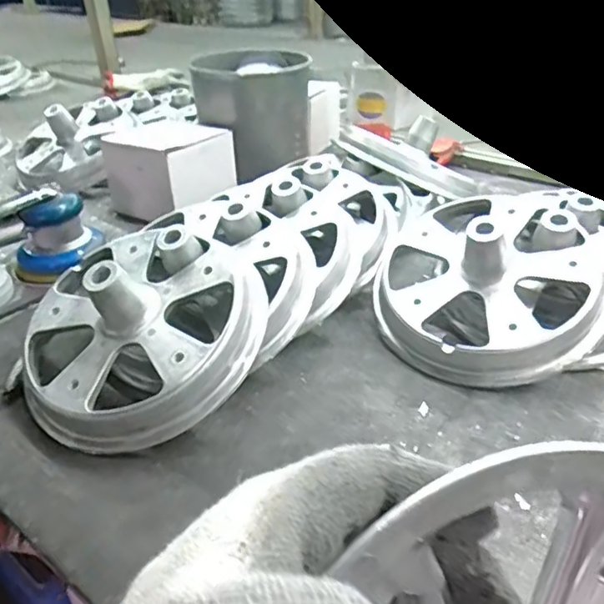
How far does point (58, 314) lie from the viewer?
0.493 metres

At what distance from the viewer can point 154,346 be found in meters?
0.453

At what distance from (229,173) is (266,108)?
0.104m

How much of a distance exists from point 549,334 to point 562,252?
0.086 metres

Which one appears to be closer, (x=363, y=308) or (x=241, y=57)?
(x=363, y=308)

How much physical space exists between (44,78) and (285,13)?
1234mm

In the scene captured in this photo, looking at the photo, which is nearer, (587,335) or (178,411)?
(178,411)

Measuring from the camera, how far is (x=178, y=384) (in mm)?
425

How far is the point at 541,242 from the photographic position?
52.4cm

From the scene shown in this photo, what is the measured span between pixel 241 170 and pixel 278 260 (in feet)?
1.106

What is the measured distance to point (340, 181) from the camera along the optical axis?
65.9 centimetres

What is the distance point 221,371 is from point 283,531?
0.268 metres

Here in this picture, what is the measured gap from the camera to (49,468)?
1.418 feet

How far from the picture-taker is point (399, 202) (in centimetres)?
67.2

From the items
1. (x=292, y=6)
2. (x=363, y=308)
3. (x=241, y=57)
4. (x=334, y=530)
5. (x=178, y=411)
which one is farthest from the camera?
(x=292, y=6)

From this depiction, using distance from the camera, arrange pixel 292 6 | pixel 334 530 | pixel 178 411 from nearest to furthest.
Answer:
pixel 334 530 < pixel 178 411 < pixel 292 6

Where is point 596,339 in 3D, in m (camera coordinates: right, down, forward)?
(0.246, 0.032, 0.481)

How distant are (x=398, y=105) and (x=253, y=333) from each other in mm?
728

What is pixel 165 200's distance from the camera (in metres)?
0.745

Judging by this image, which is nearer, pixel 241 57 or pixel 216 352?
pixel 216 352

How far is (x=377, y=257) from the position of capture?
595 millimetres

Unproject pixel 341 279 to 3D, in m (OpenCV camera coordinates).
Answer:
(0.038, -0.021, 0.553)

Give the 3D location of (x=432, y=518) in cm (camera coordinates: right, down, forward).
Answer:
(3.9, 6.5, 17.3)
